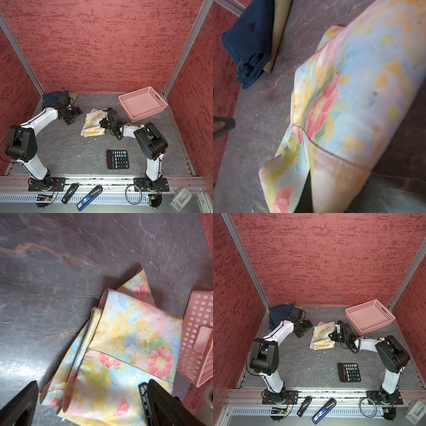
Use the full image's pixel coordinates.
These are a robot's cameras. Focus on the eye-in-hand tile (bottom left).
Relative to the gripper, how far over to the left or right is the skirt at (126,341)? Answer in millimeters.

right 56

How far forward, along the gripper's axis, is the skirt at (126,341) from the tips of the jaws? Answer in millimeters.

97

